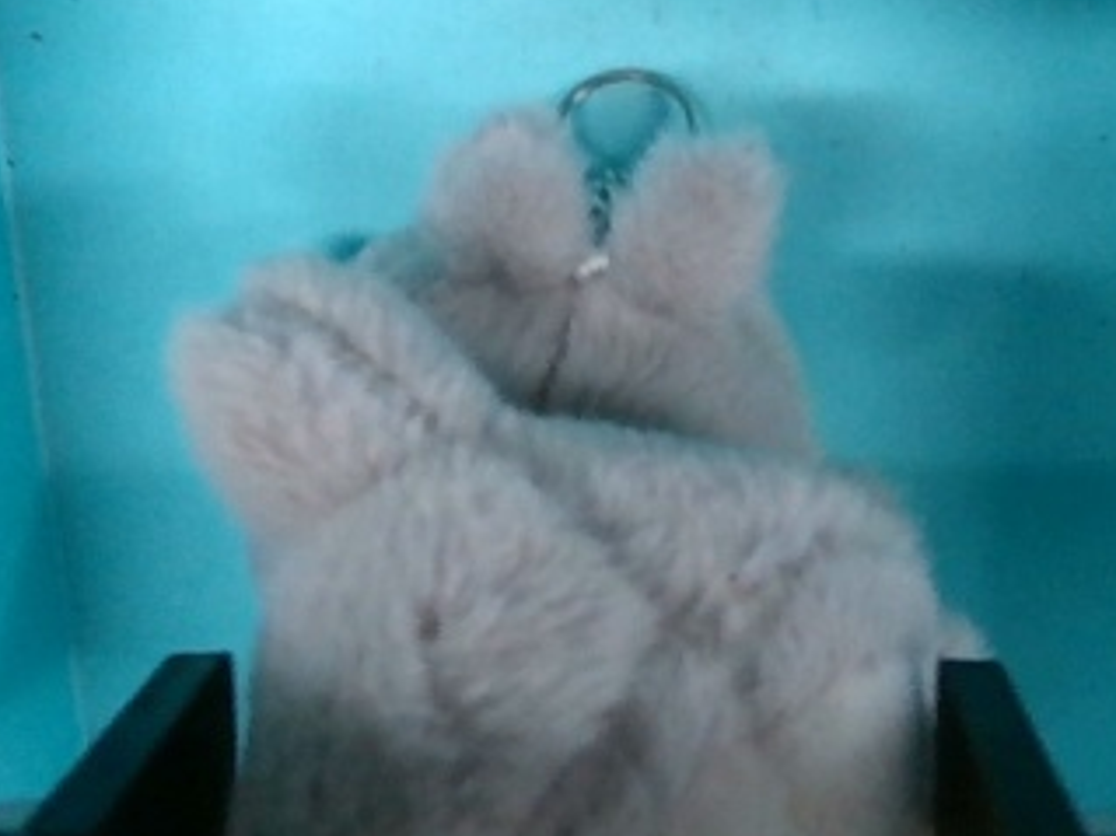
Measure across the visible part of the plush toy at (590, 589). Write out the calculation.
Actual size ≈ 7.5 cm
Edges: (263, 598), (927, 581)
Size in the image = √((927 − 263)² + (598 − 581)²) = 664 px
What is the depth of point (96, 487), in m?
0.254
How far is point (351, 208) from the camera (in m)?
0.236
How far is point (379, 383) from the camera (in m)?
0.164
